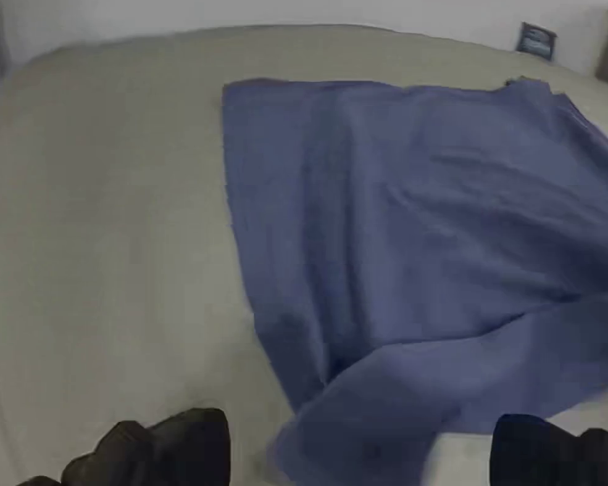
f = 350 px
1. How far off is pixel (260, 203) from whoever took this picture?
0.278 m
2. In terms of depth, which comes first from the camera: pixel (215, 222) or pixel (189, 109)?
pixel (215, 222)
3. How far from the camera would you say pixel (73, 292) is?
0.217 m
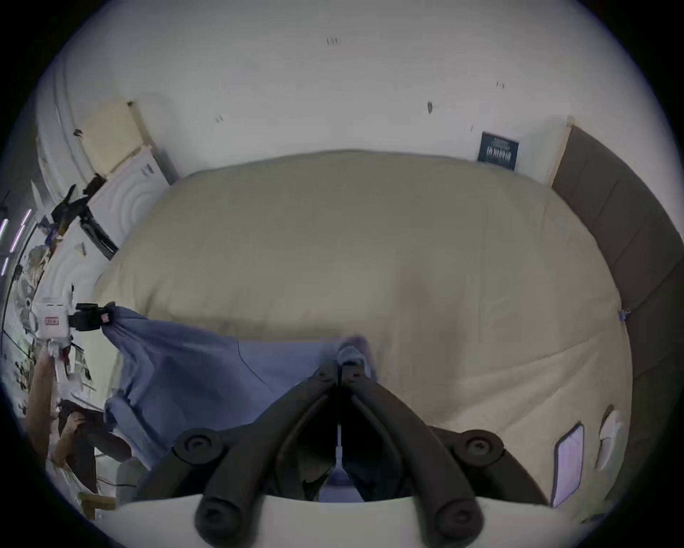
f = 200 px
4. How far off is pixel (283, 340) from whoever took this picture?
0.288 m
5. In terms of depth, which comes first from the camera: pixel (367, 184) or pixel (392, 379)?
pixel (392, 379)
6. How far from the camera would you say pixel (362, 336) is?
0.279 m
